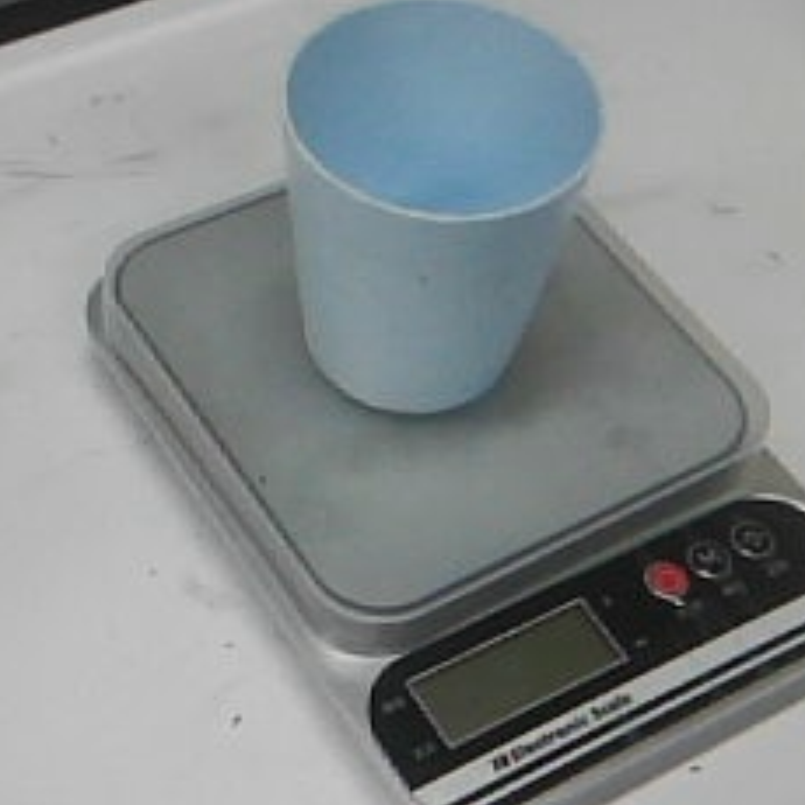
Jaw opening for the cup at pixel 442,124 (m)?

Maybe 0.064 m.

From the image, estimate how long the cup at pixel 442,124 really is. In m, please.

About 0.099 m.

